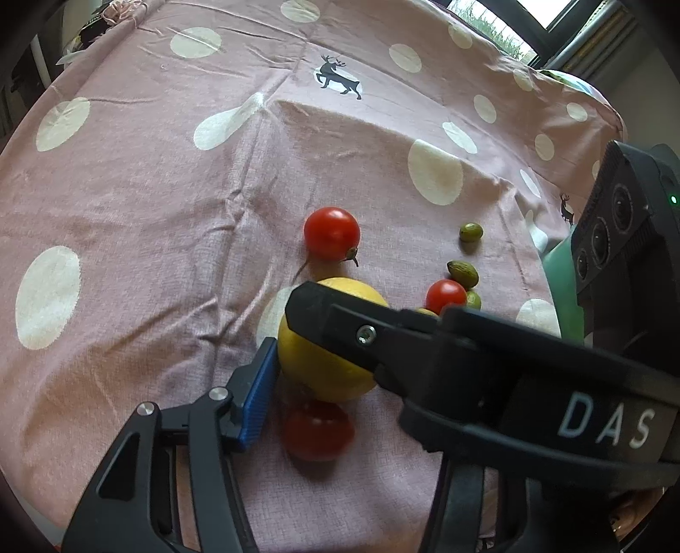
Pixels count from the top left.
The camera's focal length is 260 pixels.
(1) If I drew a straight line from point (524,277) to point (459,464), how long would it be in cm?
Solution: 21.7
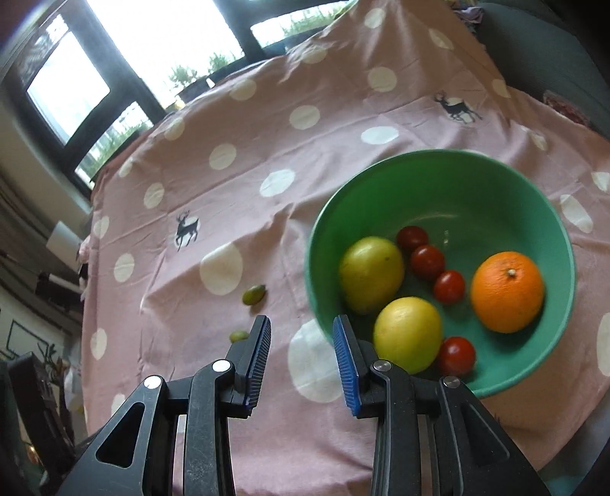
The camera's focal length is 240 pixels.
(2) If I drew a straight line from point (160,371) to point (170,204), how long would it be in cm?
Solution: 36.7
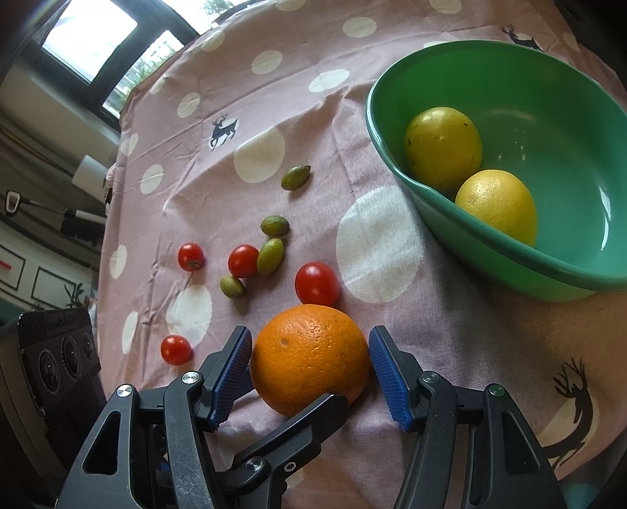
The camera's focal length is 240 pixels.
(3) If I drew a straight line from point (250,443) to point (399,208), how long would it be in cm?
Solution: 16.6
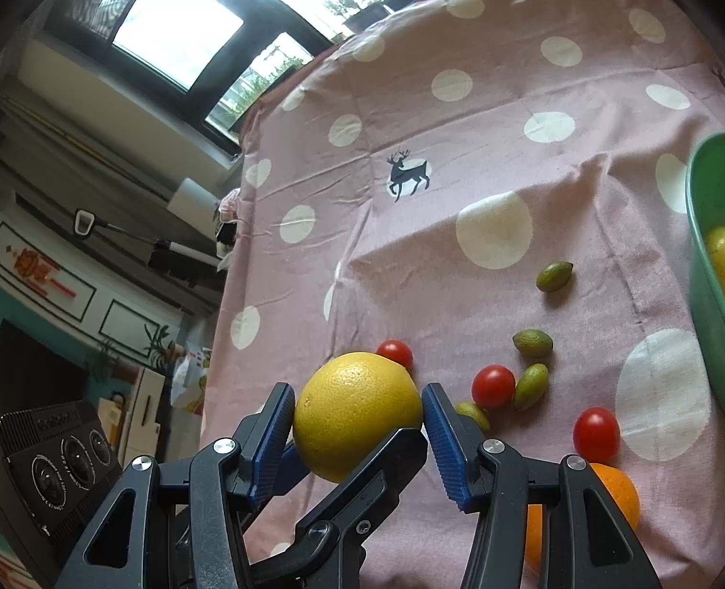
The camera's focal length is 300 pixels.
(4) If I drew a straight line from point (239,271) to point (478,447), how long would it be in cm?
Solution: 47.9
